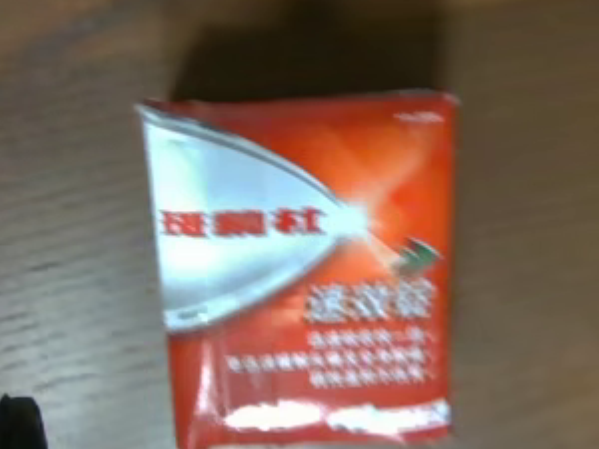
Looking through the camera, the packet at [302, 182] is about 14 cm away.
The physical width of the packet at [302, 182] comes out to 7 cm.
